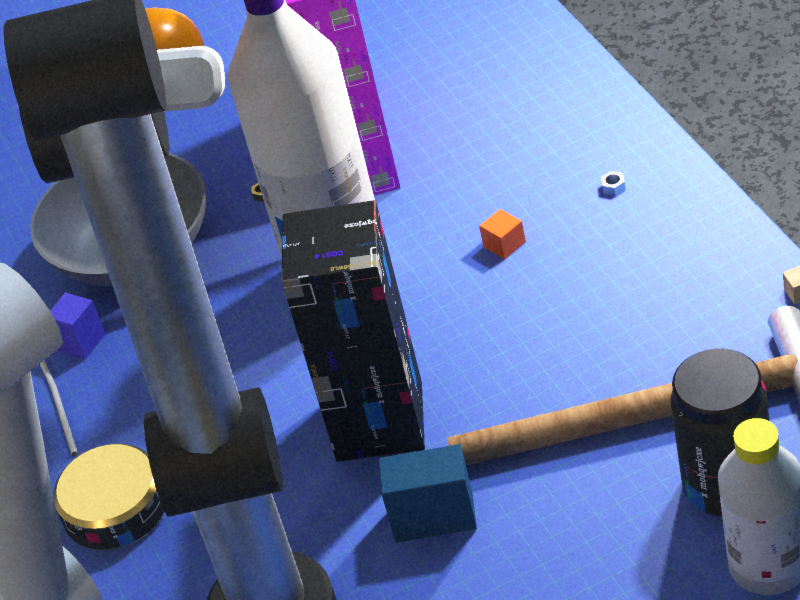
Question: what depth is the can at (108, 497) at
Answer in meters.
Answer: 1.72

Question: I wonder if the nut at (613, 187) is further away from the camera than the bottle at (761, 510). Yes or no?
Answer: Yes.

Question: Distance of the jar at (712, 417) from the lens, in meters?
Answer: 1.57

